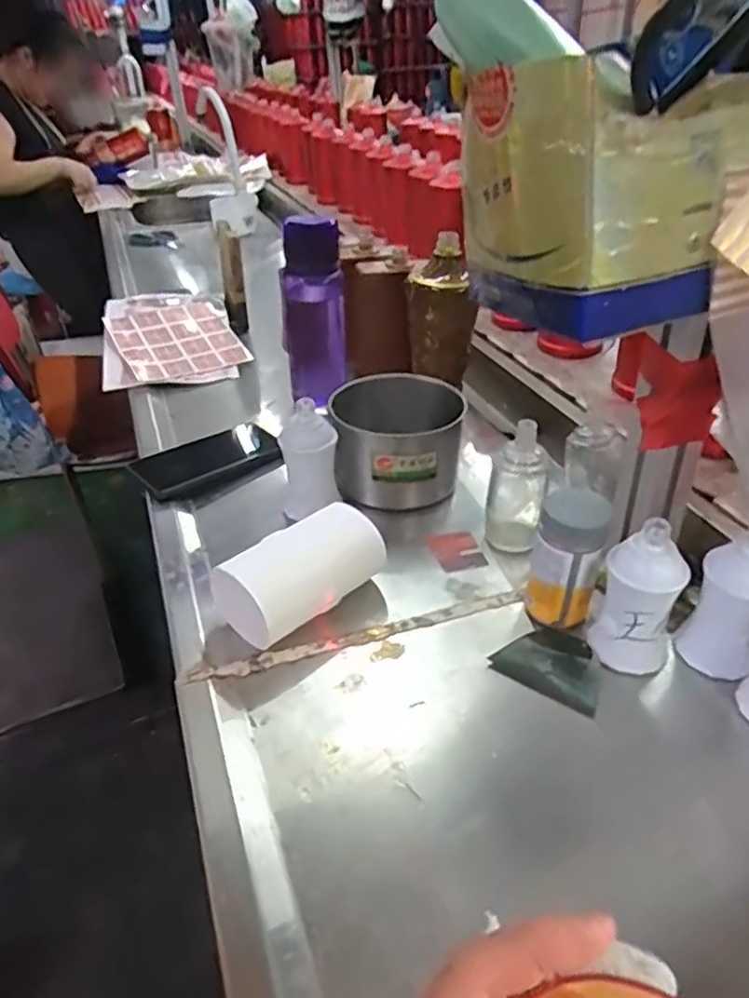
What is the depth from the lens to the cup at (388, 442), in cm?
72.6
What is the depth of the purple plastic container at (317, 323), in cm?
84.2
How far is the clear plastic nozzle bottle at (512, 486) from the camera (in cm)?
64.0
